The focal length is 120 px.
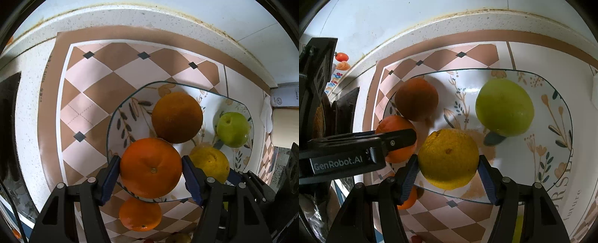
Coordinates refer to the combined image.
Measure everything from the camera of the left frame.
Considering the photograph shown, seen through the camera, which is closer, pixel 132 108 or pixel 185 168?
pixel 185 168

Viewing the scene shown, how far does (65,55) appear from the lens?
11.7 cm

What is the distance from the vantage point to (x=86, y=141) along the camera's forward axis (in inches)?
5.34

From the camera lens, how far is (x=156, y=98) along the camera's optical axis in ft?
0.446

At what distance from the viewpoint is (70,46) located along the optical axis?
0.116 meters

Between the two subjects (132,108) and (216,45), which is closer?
(132,108)

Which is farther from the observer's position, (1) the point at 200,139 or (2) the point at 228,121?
(1) the point at 200,139

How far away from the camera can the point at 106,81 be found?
0.136 m

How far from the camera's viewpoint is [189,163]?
98 mm

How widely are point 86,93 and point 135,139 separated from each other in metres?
0.090

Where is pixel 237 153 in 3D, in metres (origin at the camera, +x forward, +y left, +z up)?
(0.184, -0.183, -0.055)

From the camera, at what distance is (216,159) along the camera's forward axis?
0.363 ft

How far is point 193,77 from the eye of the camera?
162 millimetres

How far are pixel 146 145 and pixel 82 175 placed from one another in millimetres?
115

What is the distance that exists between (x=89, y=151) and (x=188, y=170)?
0.412ft

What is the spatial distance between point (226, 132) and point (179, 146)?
0.233 feet

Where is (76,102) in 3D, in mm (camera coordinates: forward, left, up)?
(129, 99, 32)
